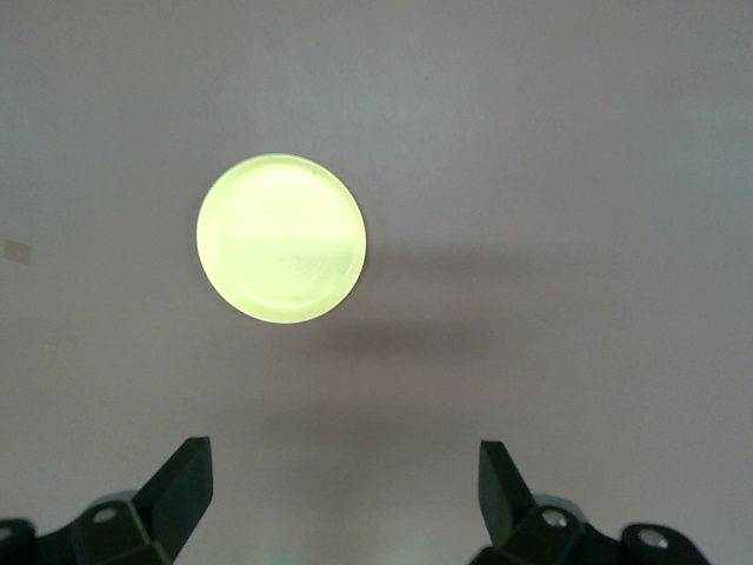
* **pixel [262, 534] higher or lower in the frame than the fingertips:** lower
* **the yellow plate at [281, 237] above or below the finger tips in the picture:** above
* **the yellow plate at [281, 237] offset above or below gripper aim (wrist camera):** up 72 mm
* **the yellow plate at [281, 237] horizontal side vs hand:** left
